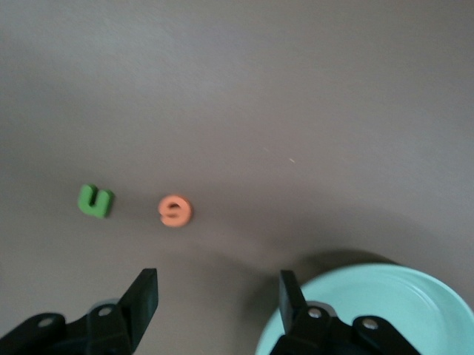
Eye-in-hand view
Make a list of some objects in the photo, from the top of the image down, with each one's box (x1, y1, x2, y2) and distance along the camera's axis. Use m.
green toy letter: [78, 184, 114, 218]; 0.242 m
turquoise plate: [256, 264, 474, 355]; 0.253 m

